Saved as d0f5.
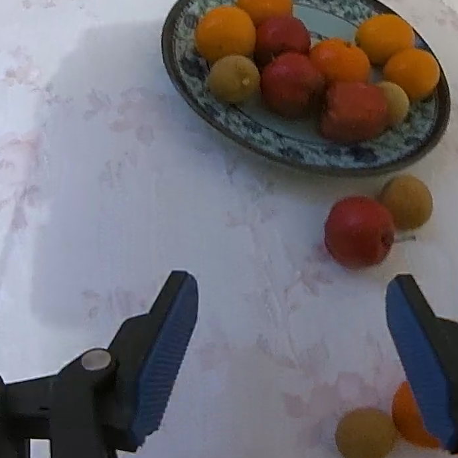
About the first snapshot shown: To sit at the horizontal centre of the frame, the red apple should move left.
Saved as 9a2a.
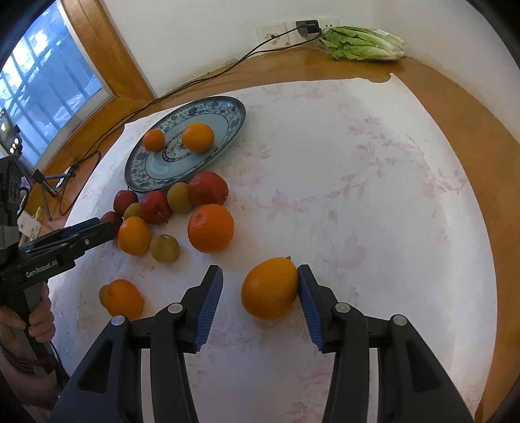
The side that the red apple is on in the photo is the left.
